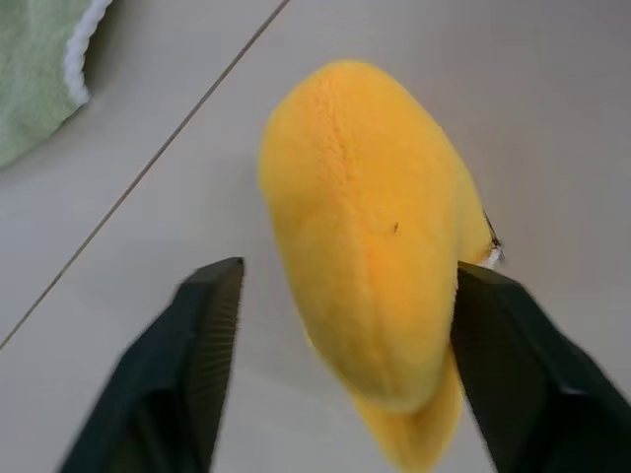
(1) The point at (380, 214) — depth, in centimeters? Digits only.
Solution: 7.5
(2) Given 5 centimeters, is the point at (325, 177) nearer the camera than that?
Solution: nope
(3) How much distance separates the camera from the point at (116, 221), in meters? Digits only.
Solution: 0.198
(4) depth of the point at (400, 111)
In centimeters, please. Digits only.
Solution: 8.8
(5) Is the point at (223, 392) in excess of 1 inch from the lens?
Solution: yep
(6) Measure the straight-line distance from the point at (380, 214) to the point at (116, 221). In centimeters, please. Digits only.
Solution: 16.7
